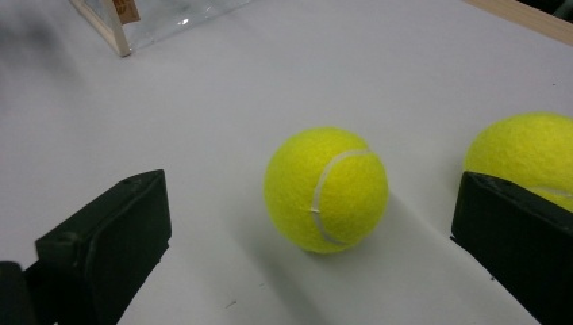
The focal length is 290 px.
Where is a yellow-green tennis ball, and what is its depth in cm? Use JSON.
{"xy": [325, 186], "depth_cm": 13.1}
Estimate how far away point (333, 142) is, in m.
0.140
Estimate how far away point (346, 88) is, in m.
0.255
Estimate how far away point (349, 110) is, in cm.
24.1
